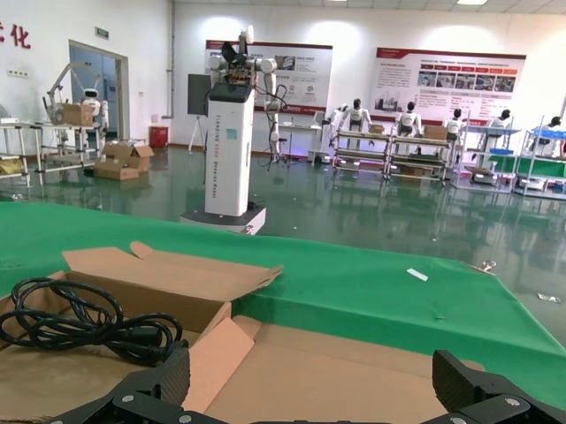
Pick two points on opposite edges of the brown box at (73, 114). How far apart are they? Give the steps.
Actual span ~ 37.2 cm
Edges: (63, 114), (92, 114)
Apparent span = 92 - 63 = 29 px
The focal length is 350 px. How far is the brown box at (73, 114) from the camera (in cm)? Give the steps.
Distance from the camera = focal length * actual span / apparent span = 350 * 37.2 / 29 = 449.0 cm
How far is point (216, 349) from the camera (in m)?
0.359
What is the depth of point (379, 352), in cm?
44.4
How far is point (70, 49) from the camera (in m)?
5.182
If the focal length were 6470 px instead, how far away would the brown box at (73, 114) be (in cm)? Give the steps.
Distance from the camera = focal length * actual span / apparent span = 6470 * 37.2 / 29 = 8299.4 cm
